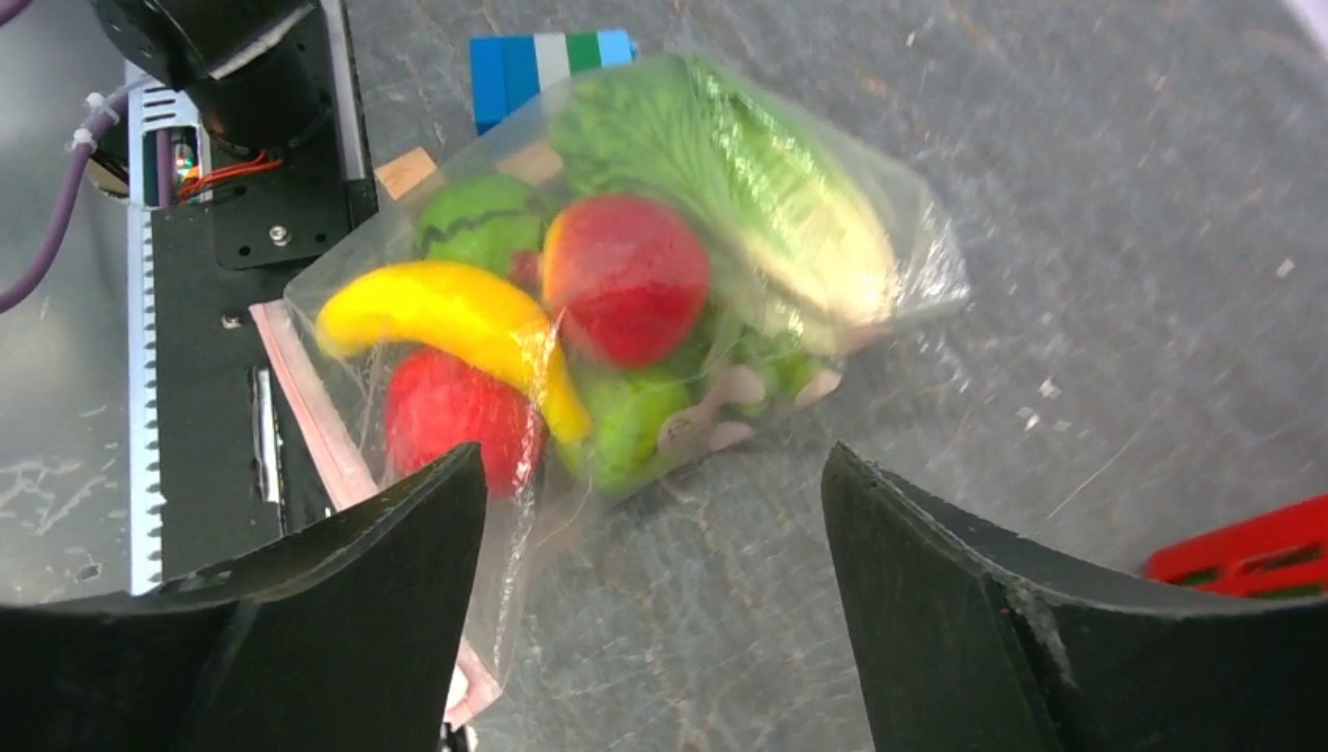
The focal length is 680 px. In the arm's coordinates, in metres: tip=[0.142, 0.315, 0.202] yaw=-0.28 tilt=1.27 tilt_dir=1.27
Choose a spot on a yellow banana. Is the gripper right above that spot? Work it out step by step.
Yellow banana: at (445, 304)
Going straight down, the gripper lands at: (626, 561)
Gap right in the picture ≈ -0.078 m
Gap up in the picture ≈ 0.092 m
Picture right, in the arm's axes = (cos(yaw), sin(yaw)) = (cos(-0.28), sin(-0.28)) = (0.961, -0.276)
Picture up, in the arm's axes = (-sin(yaw), cos(yaw)) = (0.276, 0.961)
Move = gap right × picture right + gap up × picture up = -0.078 × (0.961, -0.276) + 0.092 × (0.276, 0.961) = (-0.050, 0.110) m
Target = tip + move = (0.142, 0.315) + (-0.050, 0.110) = (0.092, 0.425) m
Distance to move = √((-0.050)² + 0.110²) = 0.121 m
Lined up (within 0.02 m)? 0.121 ≥ 0.02, so no
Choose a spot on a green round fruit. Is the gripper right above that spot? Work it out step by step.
Green round fruit: at (486, 215)
Going straight down, the gripper lands at: (626, 561)
Gap right in the picture ≈ -0.067 m
Gap up in the picture ≈ 0.140 m
Picture right, in the arm's axes = (cos(yaw), sin(yaw)) = (cos(-0.28), sin(-0.28)) = (0.961, -0.276)
Picture up, in the arm's axes = (-sin(yaw), cos(yaw)) = (0.276, 0.961)
Move = gap right × picture right + gap up × picture up = -0.067 × (0.961, -0.276) + 0.140 × (0.276, 0.961) = (-0.026, 0.153) m
Target = tip + move = (0.142, 0.315) + (-0.026, 0.153) = (0.116, 0.468) m
Distance to move = √((-0.026)² + 0.153²) = 0.155 m
Lined up (within 0.02 m)? 0.155 ≥ 0.02, so no
